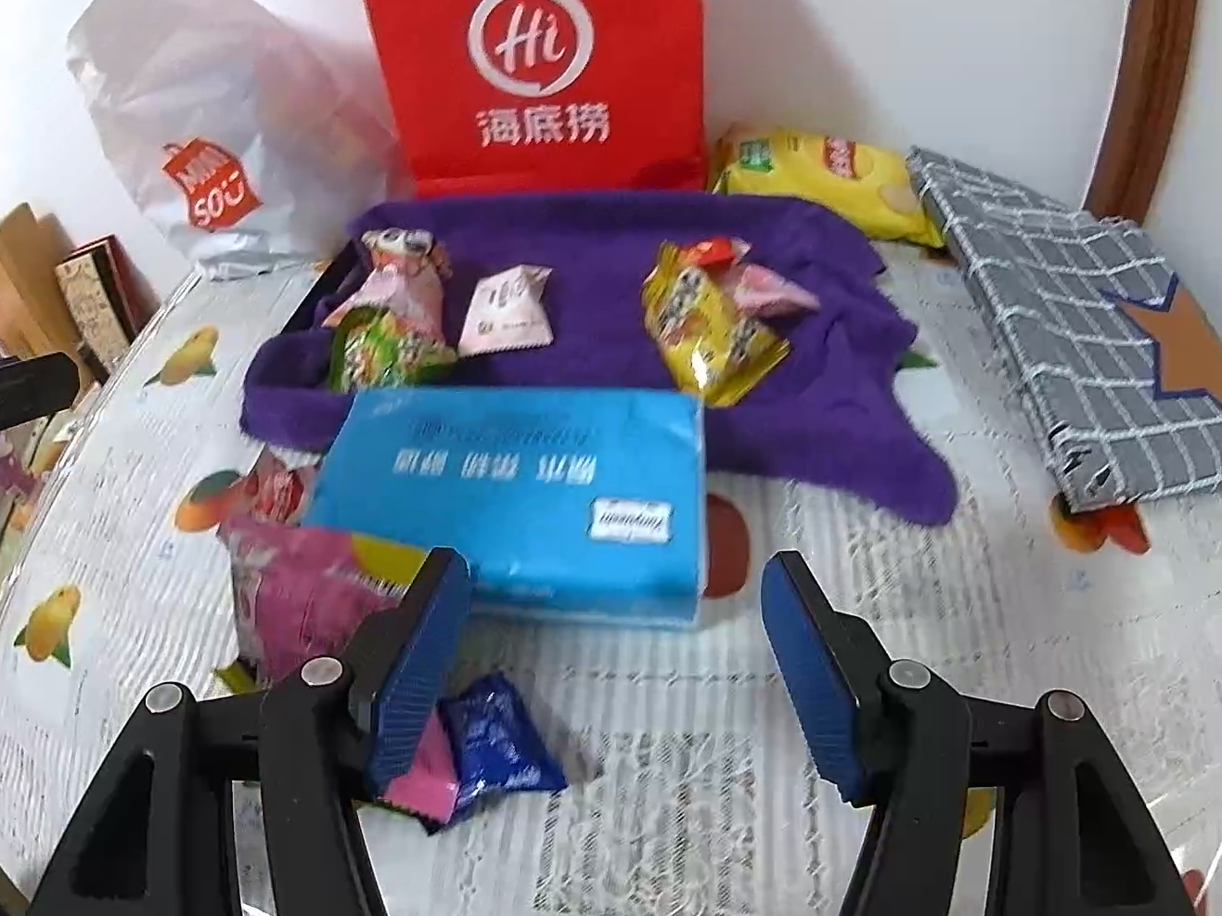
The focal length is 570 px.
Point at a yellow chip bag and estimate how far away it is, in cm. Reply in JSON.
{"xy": [720, 354], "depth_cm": 28.2}
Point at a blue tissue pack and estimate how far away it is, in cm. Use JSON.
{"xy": [570, 500], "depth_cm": 19.6}
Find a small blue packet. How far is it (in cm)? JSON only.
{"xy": [498, 747], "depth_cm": 17.4}
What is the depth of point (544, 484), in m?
0.200
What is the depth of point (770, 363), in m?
0.305
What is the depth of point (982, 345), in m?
0.319
